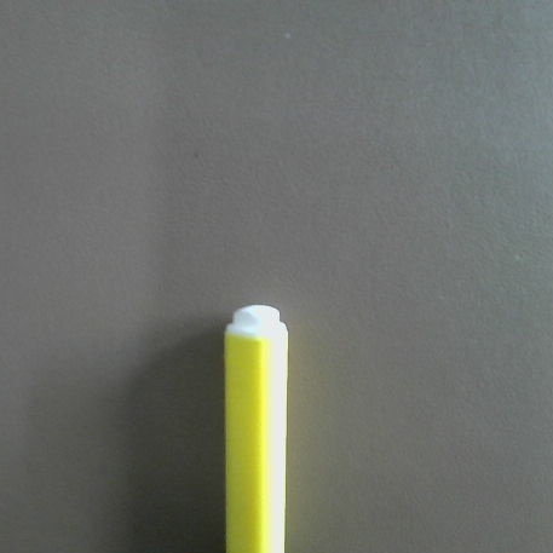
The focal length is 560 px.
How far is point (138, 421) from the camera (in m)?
0.151
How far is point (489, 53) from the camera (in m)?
0.144
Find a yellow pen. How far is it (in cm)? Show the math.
Location: (255, 335)
Edge pixels: (225, 442), (284, 442)
Span in pixels = 284 - 225 = 59 px
Actual span ≈ 1.4 cm
Distance from the camera = focal length * actual span / span in pixels = 560 * 1.4 / 59 = 13.3 cm
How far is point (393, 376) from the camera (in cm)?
15.0
